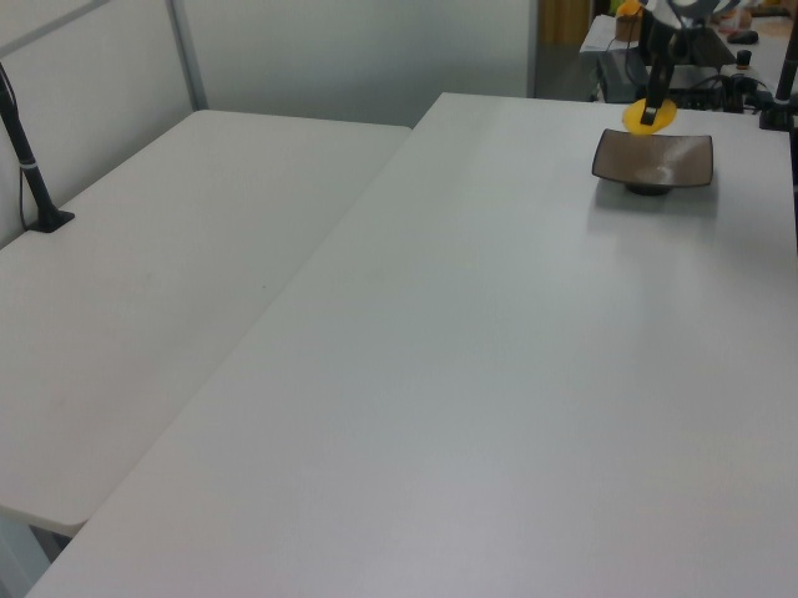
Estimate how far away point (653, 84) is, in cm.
127.6
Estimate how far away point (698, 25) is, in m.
1.232
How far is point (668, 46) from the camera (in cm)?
126.0
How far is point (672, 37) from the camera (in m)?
1.256
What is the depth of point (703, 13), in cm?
109.0
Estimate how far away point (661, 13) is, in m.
1.236
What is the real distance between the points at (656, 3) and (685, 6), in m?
0.164
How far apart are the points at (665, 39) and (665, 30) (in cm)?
1.4
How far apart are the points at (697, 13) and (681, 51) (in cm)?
17.2
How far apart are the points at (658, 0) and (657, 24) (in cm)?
4.5
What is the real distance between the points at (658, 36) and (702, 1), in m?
0.186
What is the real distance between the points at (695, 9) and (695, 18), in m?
0.017
